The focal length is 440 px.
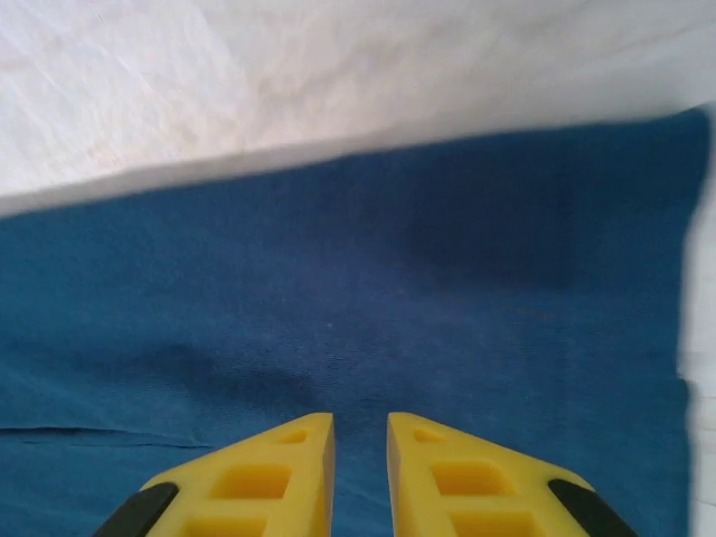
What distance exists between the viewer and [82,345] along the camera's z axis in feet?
0.532

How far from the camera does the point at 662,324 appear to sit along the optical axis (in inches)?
4.27

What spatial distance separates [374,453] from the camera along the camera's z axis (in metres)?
0.144

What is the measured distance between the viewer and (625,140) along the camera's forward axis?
9.8 centimetres

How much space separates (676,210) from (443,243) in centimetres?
5.3

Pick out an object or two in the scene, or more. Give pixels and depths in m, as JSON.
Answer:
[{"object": "cloth", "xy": [369, 290], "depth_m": 0.127}]

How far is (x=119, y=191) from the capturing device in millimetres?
144

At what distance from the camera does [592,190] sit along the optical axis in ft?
0.333

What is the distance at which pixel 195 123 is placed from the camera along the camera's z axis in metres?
0.128

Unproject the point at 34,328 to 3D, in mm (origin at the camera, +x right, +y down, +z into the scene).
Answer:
(-122, 22, 166)

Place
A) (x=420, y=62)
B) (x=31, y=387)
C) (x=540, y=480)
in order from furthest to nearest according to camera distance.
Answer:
1. (x=31, y=387)
2. (x=420, y=62)
3. (x=540, y=480)

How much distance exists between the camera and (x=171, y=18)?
11.8cm

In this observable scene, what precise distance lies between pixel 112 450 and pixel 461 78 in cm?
18.8

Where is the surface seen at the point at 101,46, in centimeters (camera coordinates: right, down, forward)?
(-7.3, -6.5, 12.7)

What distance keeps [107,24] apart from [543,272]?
0.138m

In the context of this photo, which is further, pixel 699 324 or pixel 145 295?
pixel 145 295

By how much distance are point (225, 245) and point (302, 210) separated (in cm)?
2.8

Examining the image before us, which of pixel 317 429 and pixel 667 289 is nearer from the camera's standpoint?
pixel 317 429
